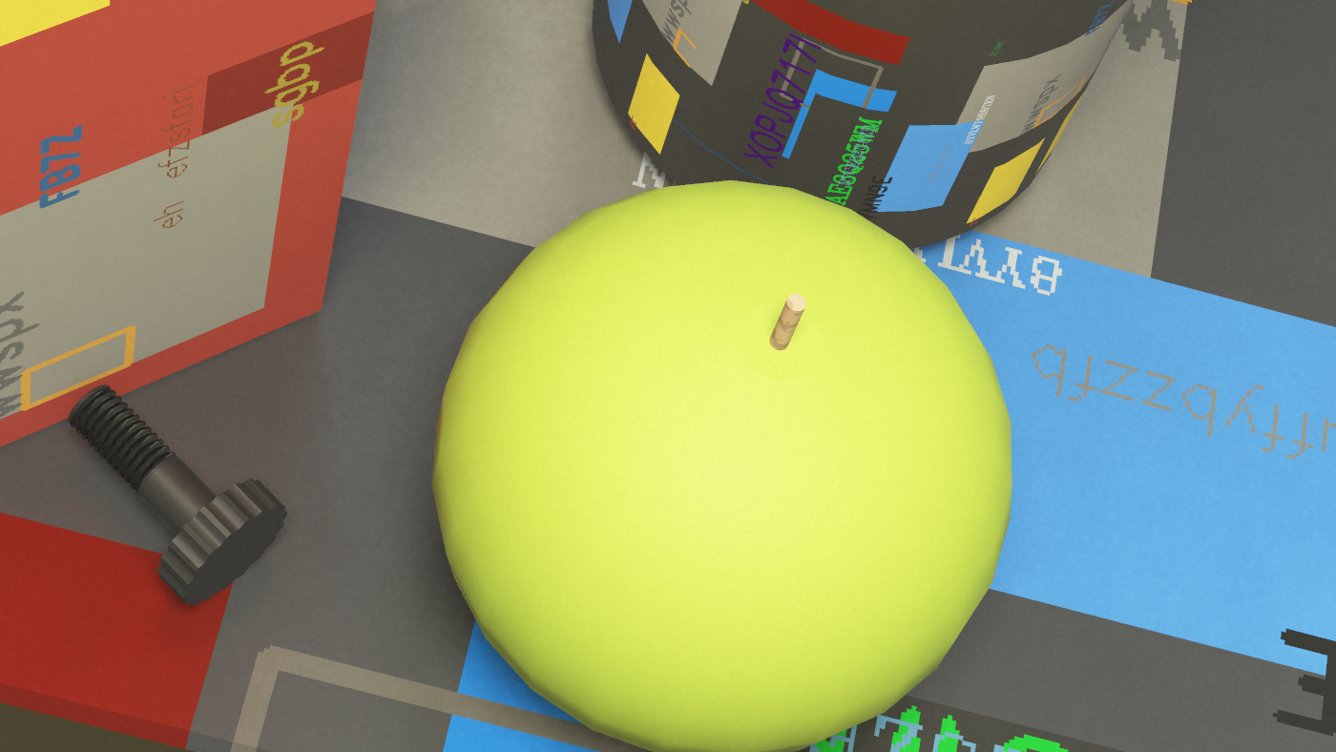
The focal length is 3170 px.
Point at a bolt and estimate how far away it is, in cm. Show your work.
Pixel: (181, 500)
Endpoints: (83, 397), (247, 568)
Apparent size = √((247 - 83)² + (568 - 397)²) = 237 px
Physical size ≈ 3.3 cm
Distance = focal length · physical size / apparent size = 3170 · 3.3 / 237 = 44.1 cm
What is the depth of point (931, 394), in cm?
40.7
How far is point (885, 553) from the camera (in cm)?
40.1
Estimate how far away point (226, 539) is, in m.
0.43
